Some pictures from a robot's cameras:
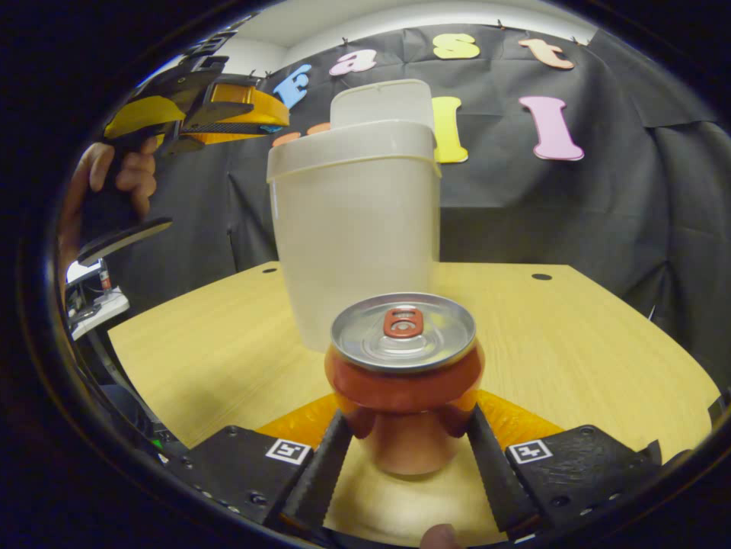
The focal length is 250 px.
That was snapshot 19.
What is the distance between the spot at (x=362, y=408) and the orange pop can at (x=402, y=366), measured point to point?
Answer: 27 mm
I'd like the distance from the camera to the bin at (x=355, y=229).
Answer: 240 mm
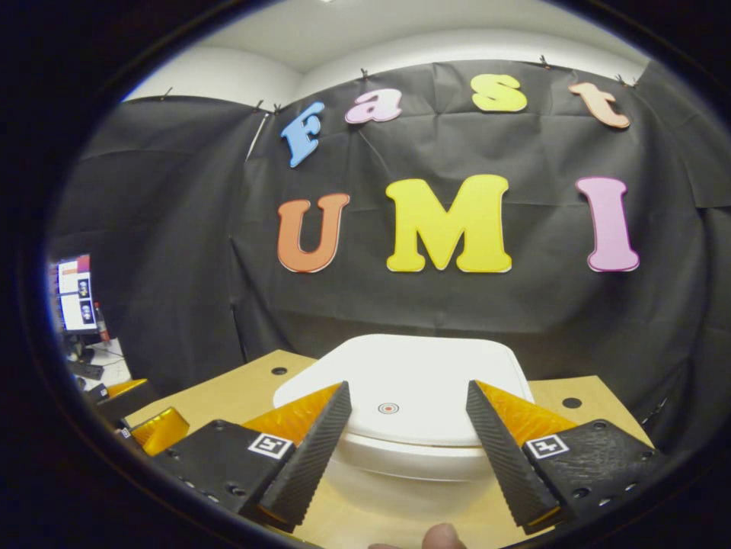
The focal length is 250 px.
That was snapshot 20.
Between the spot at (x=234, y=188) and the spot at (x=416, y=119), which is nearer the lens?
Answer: the spot at (x=416, y=119)
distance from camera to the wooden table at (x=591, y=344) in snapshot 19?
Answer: 206 mm
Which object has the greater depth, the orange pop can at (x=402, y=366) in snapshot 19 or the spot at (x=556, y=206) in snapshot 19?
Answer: the spot at (x=556, y=206) in snapshot 19
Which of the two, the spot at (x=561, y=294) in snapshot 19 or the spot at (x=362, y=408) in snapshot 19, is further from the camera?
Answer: the spot at (x=561, y=294) in snapshot 19
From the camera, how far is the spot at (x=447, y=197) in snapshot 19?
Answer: 696 mm
